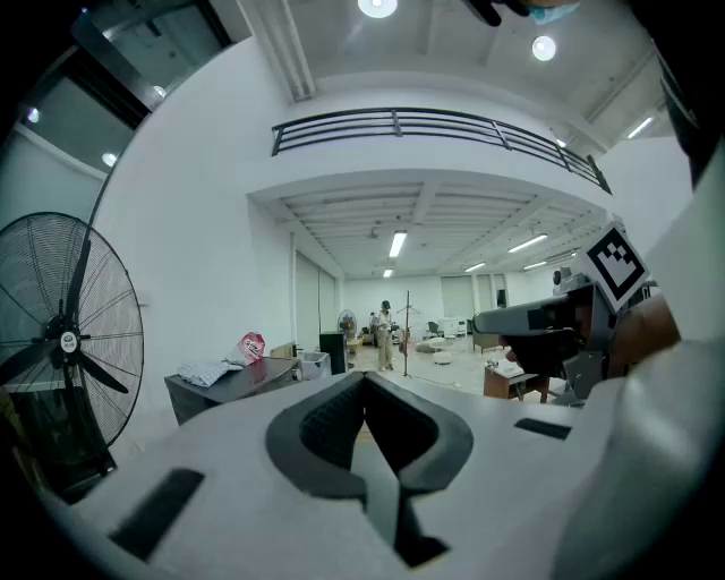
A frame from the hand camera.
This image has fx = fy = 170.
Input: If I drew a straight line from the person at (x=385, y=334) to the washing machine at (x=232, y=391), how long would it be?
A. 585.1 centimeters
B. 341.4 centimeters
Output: B
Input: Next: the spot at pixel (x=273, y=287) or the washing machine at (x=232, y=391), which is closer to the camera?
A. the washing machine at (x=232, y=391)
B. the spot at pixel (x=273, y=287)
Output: A
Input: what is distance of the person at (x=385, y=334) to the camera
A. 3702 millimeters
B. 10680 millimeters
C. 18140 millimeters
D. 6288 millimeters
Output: A
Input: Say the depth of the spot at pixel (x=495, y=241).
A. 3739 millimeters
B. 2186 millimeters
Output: A
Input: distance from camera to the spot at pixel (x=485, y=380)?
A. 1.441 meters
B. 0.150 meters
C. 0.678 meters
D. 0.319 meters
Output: A
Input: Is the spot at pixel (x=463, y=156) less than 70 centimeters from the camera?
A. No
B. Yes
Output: A
